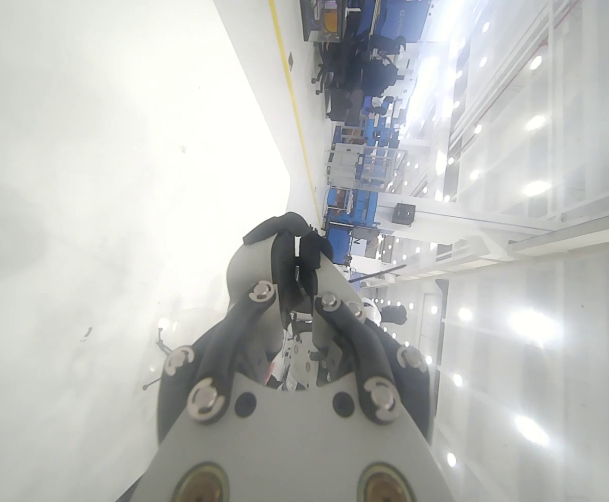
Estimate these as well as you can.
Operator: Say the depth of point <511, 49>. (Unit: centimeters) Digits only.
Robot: 635.0
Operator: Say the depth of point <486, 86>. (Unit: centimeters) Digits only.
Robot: 674.4
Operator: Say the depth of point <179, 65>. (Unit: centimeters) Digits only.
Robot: 23.8
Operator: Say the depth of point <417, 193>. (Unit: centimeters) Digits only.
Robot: 728.0
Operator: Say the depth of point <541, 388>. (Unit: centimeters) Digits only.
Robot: 580.3
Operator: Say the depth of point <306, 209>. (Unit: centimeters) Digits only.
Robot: 411.4
